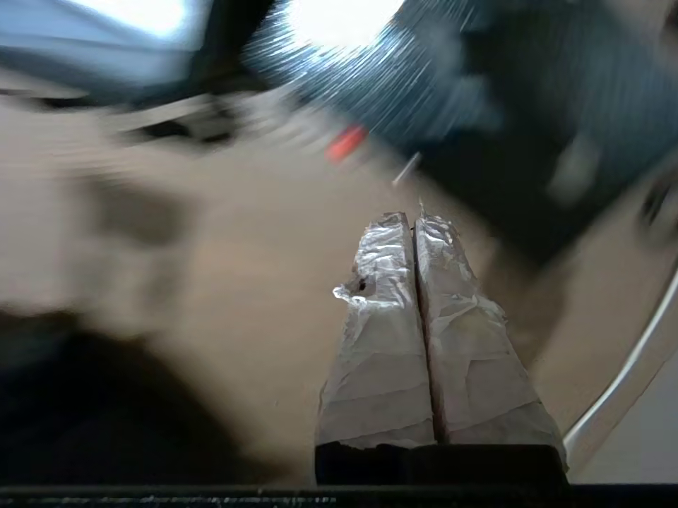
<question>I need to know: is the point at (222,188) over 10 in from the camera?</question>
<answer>Yes</answer>
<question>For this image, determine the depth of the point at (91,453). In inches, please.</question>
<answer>19.3 in</answer>
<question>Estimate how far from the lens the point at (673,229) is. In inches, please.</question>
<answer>18.2 in</answer>
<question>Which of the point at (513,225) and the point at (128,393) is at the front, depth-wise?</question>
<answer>The point at (513,225)</answer>
